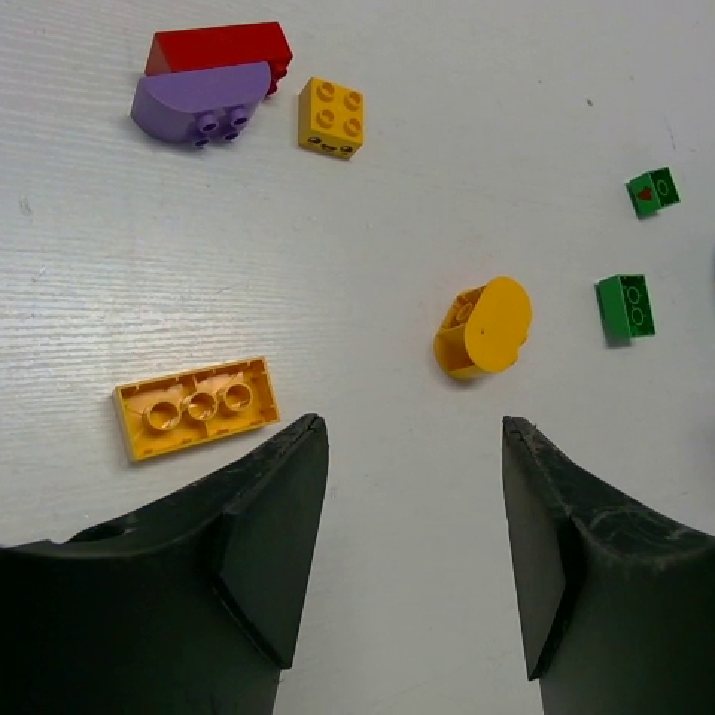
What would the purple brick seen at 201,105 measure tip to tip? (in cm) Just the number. 6.1
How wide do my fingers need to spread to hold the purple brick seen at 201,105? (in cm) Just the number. 3.2
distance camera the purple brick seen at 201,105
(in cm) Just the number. 26.6
